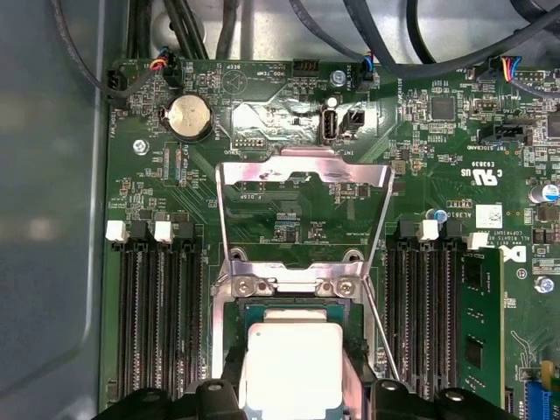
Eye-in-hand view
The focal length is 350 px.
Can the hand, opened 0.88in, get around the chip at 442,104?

Yes

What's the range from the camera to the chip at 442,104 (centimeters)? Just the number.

17.1

